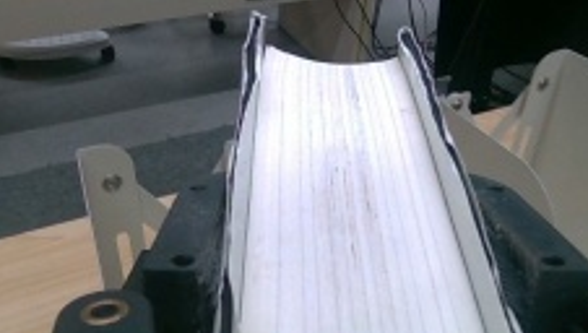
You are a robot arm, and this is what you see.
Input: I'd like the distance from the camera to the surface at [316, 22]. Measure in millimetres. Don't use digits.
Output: one thousand nine hundred seven millimetres
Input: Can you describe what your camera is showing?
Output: A thick hardcover book is held upright close to the camera between black gripper parts, with pale slotted brackets on a wooden surface and a grey floor behind it.
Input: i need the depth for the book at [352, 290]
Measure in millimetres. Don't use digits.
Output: eighty-four millimetres
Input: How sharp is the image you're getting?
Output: It's rather soft and grainy, without much fine detail.
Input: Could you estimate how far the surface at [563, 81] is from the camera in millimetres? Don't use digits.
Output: three hundred seventy millimetres
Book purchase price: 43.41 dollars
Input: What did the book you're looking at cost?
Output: 43.41 dollars
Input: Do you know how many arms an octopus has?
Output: An octopus has eight arms.
